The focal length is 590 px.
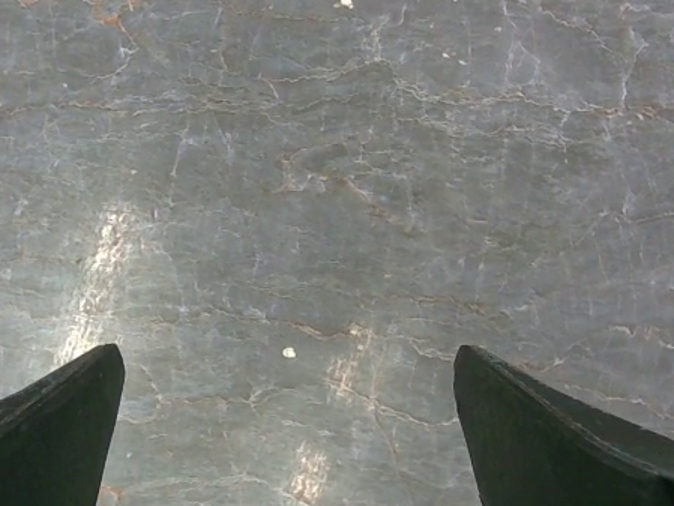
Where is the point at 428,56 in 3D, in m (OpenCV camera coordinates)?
(0.052, -0.113, 0.346)

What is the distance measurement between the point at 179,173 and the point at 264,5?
0.108 meters

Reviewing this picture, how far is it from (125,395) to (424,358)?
17.4 centimetres

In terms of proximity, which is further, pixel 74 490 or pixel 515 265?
pixel 515 265

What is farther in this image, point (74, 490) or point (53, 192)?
point (53, 192)

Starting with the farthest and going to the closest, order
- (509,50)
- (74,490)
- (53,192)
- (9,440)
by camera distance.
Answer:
(509,50)
(53,192)
(74,490)
(9,440)

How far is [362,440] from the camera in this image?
33.8 centimetres

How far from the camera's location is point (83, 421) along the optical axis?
0.387ft

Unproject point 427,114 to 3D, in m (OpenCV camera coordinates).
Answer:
(0.051, -0.079, 0.345)

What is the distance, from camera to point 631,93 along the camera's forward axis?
357 mm

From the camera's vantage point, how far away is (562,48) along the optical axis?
35.4 centimetres

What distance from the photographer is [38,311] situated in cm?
32.2

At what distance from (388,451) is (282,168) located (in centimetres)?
17.4

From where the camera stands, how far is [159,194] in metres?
0.330

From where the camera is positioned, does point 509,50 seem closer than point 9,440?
No

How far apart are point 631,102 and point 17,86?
0.355 meters

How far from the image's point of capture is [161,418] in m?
0.328

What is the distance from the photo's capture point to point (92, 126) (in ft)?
1.075

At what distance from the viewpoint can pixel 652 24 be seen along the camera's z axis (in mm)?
359

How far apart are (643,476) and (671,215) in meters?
0.331

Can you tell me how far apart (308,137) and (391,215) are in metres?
0.065

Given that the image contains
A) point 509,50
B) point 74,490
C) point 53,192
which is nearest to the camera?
point 74,490

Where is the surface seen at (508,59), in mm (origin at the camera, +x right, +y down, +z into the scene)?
(98, -112, 351)
